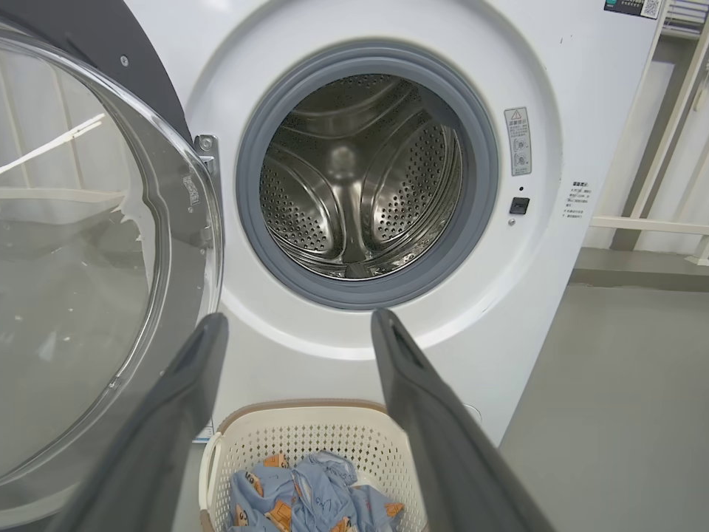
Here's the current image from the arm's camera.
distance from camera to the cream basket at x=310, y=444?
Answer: approximately 581 mm
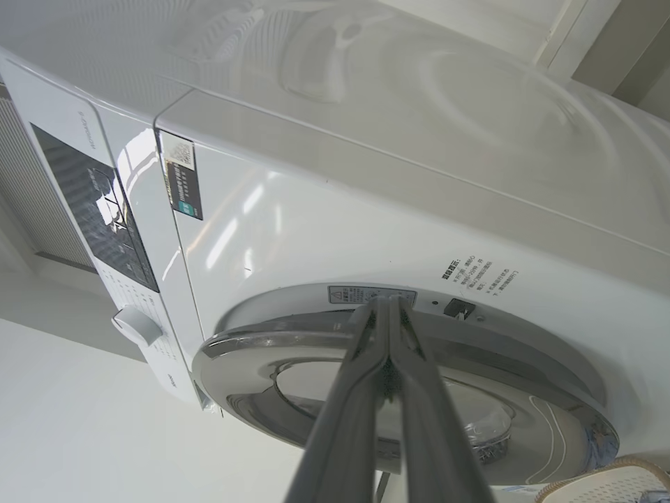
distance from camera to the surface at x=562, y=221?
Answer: approximately 221 mm
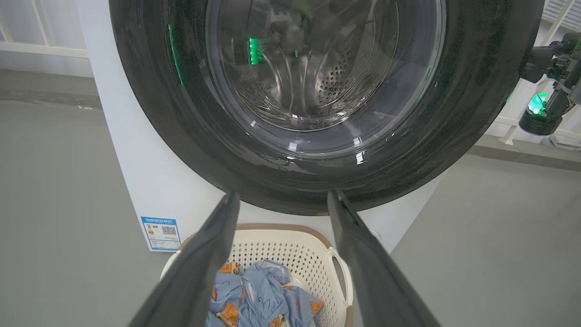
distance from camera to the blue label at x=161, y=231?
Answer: approximately 444 mm
